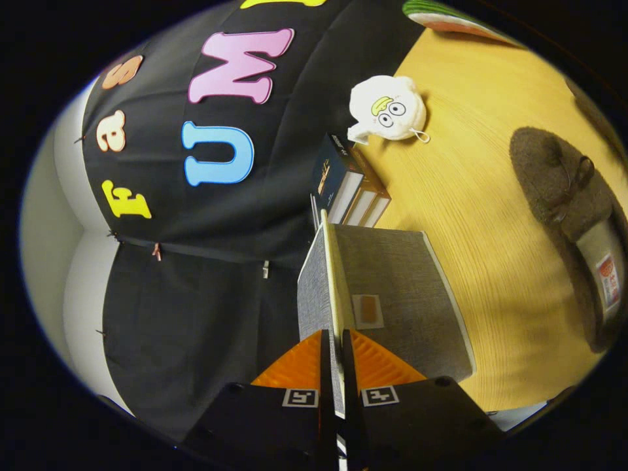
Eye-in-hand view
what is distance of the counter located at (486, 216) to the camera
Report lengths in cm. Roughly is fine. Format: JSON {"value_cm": 20}
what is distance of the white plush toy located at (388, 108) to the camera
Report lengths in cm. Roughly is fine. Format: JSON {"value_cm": 29}
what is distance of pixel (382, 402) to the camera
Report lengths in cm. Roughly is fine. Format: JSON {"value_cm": 5}
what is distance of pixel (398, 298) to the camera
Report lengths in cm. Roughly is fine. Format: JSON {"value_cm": 21}
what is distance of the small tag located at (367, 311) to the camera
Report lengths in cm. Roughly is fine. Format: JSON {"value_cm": 19}
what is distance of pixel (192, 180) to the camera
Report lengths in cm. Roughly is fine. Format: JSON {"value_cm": 80}
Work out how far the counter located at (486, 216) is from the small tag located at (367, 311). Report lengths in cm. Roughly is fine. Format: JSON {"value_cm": 20}
